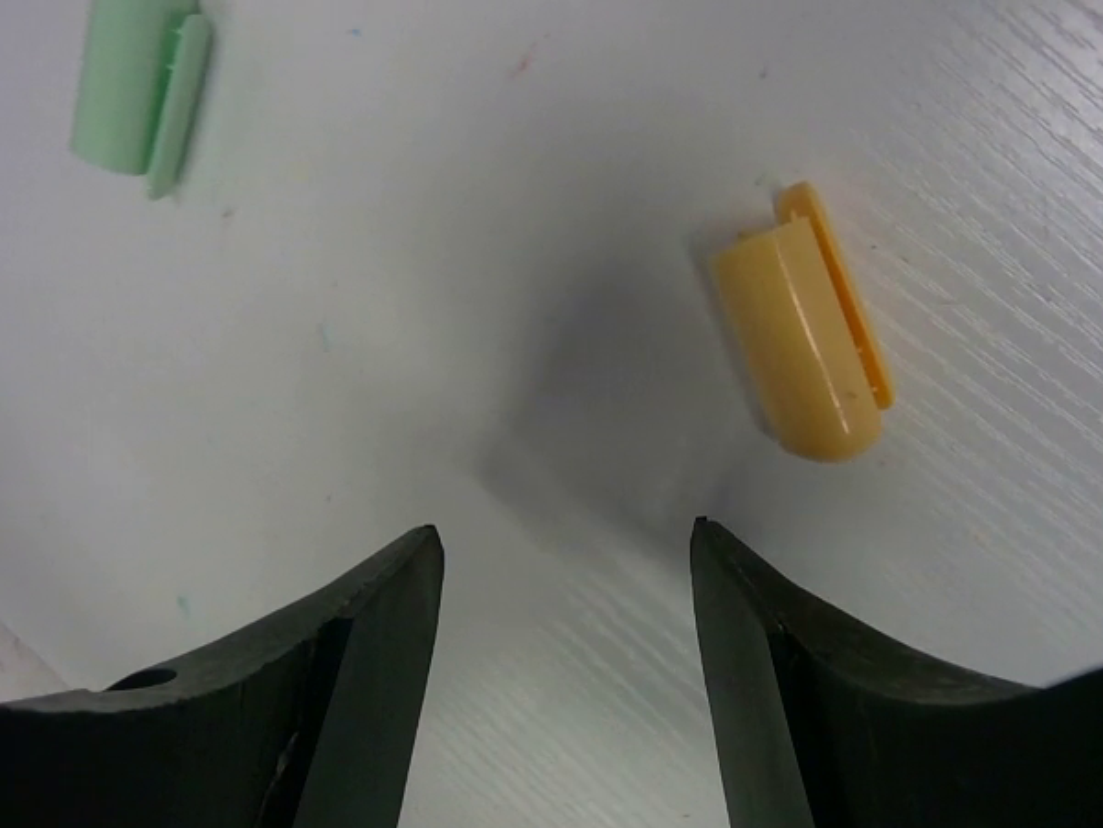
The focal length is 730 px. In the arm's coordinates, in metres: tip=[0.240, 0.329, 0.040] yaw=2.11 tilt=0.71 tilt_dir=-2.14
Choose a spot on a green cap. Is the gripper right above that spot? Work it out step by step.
Green cap: pixel (149, 46)
Spot straight below the gripper: (586, 520)
Error right in the picture ≈ -0.084 m
Error up in the picture ≈ 0.099 m
Picture right, in the arm's axes = (cos(yaw), sin(yaw)) = (cos(2.11), sin(2.11)) = (-0.513, 0.858)
Picture up, in the arm's axes = (-sin(yaw), cos(yaw)) = (-0.858, -0.513)
Move = error right × picture right + error up × picture up = -0.084 × (-0.513, 0.858) + 0.099 × (-0.858, -0.513) = (-0.042, -0.123) m
Target = tip + move = (0.240, 0.329) + (-0.042, -0.123) = (0.198, 0.206) m
Length of the move = √((-0.042)² + (-0.123)²) = 0.130 m
Lined up (within 0.02 m)? 0.130 ≥ 0.02, so no
